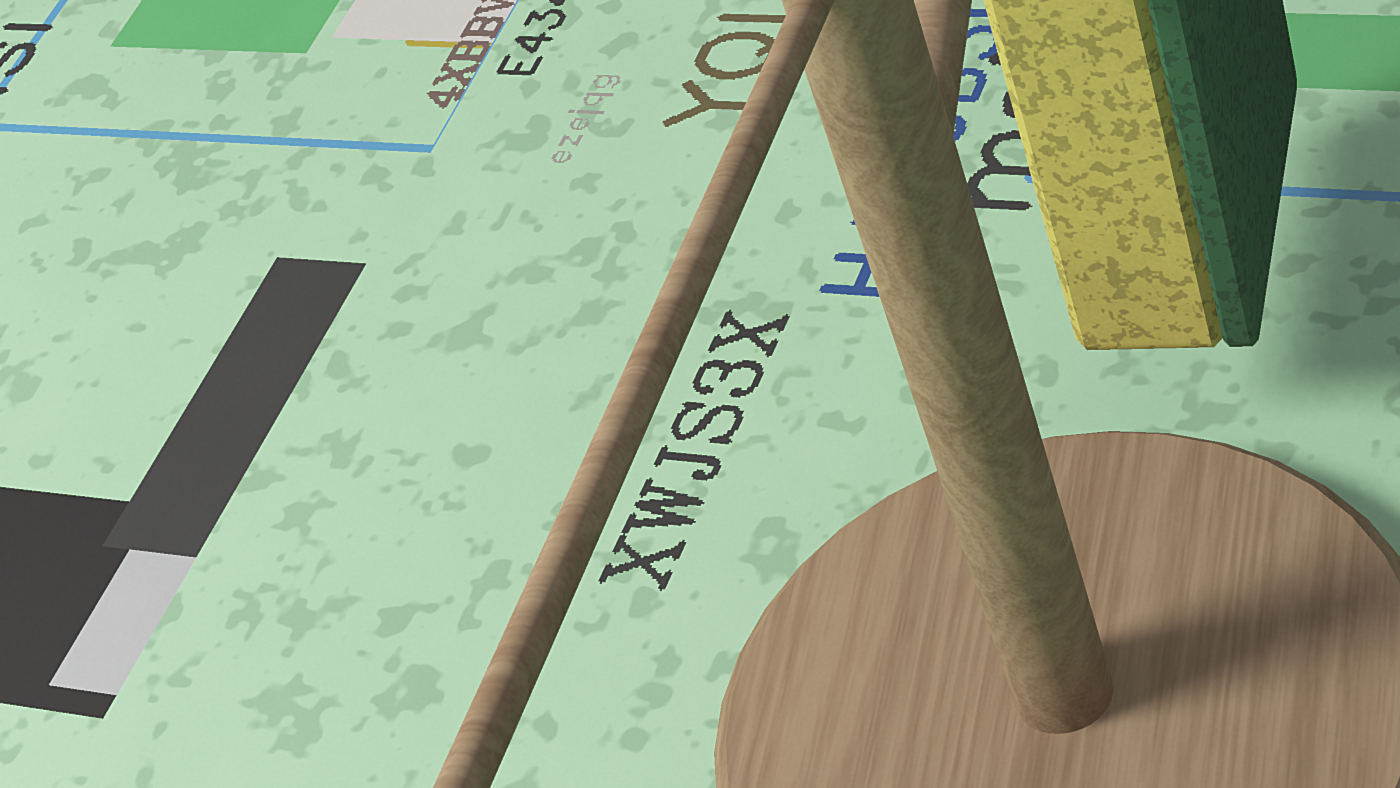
Prompt: Which one is more distant from the lens: the point at (x=188, y=478) or the point at (x=942, y=569)?
Response: the point at (x=188, y=478)

Prompt: Tell me how far it is between the point at (x=530, y=150) and the point at (x=188, y=478).
Response: about 11.1 centimetres

Prompt: Camera distance of the point at (x=530, y=150)?
Response: about 69.5 centimetres

Prompt: Distance between the point at (x=942, y=569) and the point at (x=830, y=178) please
Response: about 13.2 centimetres

Prompt: Depth reading at the point at (x=888, y=346)?
Response: about 61.9 centimetres

Prompt: Depth to the point at (x=830, y=178), please.
Response: about 65.9 centimetres

Prompt: How far do you reckon the point at (x=888, y=346) is from the point at (x=437, y=517)?
Response: about 9.8 centimetres

Prompt: Could you check if the point at (x=437, y=517) is closer to the camera than 100 centimetres?
Response: yes

